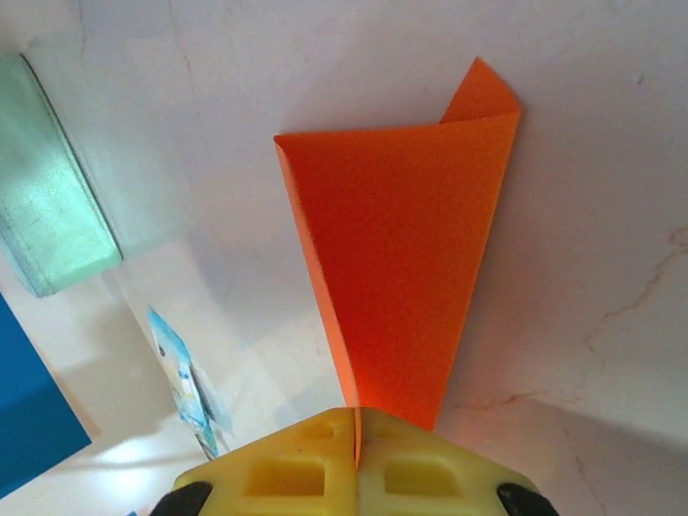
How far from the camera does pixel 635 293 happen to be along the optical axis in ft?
0.25

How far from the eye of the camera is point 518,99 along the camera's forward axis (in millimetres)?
78

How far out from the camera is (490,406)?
12.1 centimetres

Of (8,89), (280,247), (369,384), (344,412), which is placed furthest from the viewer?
(8,89)

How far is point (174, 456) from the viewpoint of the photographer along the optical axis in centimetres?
71.7

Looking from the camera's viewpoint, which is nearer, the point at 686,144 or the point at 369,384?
the point at 686,144

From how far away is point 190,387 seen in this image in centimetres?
48.6

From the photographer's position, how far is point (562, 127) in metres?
0.07

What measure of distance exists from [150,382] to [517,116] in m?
0.73

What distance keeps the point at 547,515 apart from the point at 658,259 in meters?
0.04

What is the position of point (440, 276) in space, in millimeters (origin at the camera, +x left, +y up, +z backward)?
(-20, -4, -96)

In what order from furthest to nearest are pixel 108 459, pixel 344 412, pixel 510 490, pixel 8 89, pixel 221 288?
pixel 108 459, pixel 8 89, pixel 221 288, pixel 344 412, pixel 510 490

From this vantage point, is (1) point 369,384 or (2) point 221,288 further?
(2) point 221,288

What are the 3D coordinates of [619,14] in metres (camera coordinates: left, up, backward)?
(-0.037, 0.033, -0.062)

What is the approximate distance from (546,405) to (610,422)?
1.4 centimetres

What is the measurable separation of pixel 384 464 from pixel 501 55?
0.07 meters

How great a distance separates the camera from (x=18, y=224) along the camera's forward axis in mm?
428

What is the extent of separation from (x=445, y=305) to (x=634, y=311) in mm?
35

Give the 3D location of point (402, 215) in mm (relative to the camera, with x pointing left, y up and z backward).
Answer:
(-12, 8, -92)

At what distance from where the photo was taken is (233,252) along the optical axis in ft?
0.73

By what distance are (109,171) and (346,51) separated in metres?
0.31

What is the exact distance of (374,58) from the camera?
0.327ft
